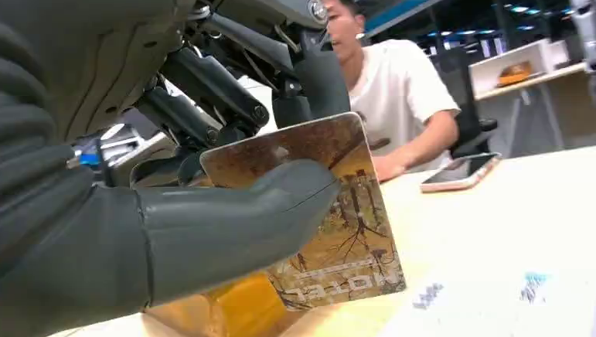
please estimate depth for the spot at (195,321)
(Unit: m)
0.258
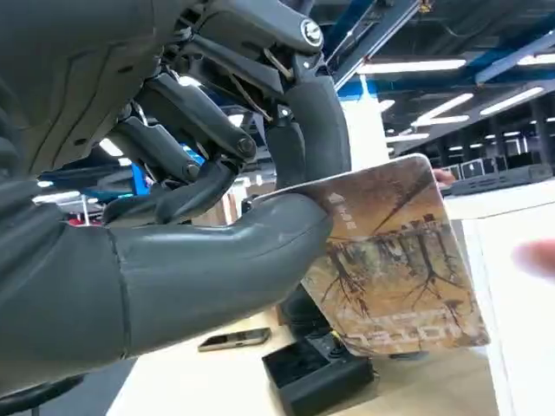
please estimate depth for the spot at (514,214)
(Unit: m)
0.261
